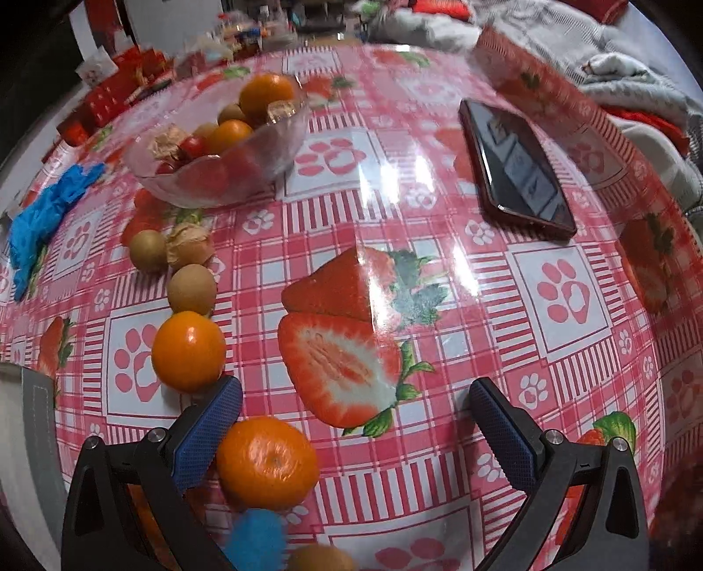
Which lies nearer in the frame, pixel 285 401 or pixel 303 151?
pixel 285 401

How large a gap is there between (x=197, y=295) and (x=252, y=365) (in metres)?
0.042

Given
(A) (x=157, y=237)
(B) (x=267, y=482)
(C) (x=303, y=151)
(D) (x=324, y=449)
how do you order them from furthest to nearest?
(C) (x=303, y=151)
(A) (x=157, y=237)
(D) (x=324, y=449)
(B) (x=267, y=482)

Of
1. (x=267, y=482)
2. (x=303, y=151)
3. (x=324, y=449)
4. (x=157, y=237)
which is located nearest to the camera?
(x=267, y=482)

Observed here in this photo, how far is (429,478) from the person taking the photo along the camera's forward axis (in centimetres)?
9.7

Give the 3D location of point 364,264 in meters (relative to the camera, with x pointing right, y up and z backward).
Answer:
(0.005, 0.018, -0.137)

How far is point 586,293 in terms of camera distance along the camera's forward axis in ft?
0.431

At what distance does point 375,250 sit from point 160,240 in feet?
0.410

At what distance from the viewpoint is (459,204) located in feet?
0.507

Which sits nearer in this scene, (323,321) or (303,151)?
(323,321)

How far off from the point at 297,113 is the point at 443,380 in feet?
0.502

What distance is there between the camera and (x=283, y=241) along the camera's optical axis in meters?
0.144

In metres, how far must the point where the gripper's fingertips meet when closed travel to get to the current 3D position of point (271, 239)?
0.084

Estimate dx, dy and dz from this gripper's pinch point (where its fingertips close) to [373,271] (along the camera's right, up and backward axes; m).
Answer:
(0.010, 0.049, -0.005)

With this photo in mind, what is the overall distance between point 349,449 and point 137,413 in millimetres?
118

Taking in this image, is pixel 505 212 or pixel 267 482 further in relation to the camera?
pixel 505 212

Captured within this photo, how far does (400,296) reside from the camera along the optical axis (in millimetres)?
130

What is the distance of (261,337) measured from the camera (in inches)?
4.84

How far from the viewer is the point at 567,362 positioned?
0.379 ft

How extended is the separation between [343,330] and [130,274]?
151mm

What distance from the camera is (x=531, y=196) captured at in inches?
5.86

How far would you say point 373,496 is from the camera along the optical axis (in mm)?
94

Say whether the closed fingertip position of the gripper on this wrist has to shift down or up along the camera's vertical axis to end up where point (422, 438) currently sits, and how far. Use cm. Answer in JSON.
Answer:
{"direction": "down", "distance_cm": 2.6}

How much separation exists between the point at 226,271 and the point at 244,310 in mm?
27

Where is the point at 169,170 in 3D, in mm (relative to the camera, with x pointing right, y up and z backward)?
(-122, 86, -134)

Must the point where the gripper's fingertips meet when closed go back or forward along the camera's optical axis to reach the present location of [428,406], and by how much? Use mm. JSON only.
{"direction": "back", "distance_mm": 20}

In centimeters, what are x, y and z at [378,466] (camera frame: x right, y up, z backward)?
(1.0, -7.1, -10.0)
